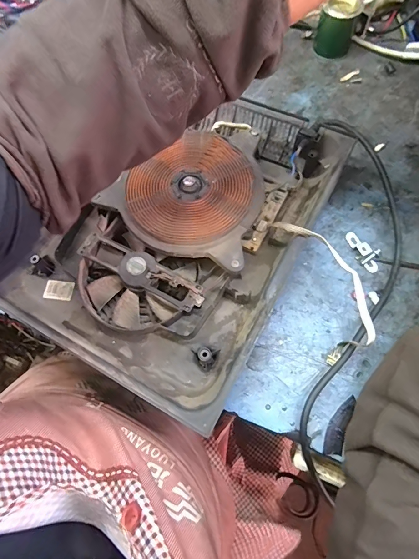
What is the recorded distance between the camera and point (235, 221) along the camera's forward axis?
1.170ft

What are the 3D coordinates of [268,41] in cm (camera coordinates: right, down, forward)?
(3.5, -14.0, 20.3)

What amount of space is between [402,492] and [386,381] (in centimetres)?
8.0

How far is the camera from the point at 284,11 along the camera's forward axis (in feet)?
0.690

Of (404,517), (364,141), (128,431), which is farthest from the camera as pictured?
(364,141)

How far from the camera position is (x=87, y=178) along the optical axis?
0.248 m

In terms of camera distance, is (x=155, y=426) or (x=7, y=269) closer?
(x=7, y=269)

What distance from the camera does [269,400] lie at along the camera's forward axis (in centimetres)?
33.9

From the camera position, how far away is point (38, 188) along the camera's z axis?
234mm

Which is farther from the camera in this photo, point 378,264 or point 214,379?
point 378,264

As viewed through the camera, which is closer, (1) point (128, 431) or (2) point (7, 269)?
(2) point (7, 269)

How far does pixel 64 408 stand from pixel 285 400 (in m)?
0.206

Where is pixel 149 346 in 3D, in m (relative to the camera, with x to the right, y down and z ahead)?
(-0.059, 0.066, 0.345)

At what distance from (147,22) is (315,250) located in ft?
0.904

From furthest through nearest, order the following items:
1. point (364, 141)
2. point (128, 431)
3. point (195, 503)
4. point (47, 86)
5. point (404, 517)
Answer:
1. point (364, 141)
2. point (128, 431)
3. point (195, 503)
4. point (404, 517)
5. point (47, 86)

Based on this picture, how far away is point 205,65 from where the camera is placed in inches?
8.33

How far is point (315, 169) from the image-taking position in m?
0.414

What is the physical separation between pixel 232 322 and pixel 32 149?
0.226 m

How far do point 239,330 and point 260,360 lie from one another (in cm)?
3.9

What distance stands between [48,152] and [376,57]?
1.646ft

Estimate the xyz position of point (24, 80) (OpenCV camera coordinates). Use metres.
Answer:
(-0.108, -0.116, 0.201)

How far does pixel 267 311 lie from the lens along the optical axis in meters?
0.323

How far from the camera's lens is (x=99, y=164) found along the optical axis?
0.240 metres
